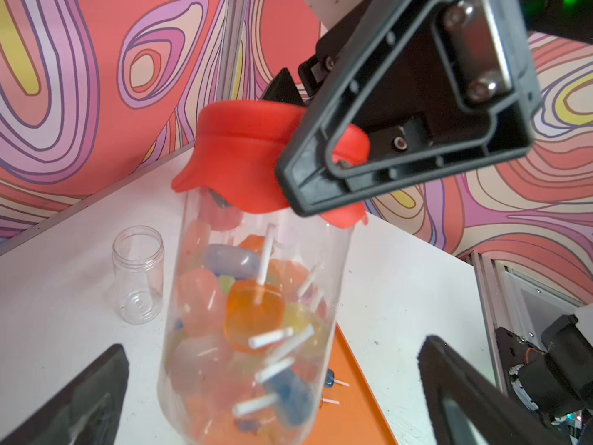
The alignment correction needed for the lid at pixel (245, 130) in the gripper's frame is 0.5 cm to the left and 6.8 cm up.
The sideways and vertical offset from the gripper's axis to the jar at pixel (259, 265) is 0.1 cm to the left and 3.2 cm up.
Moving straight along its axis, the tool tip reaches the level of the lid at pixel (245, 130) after 2.1 cm.
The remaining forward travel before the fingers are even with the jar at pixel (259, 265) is 0.8 cm.
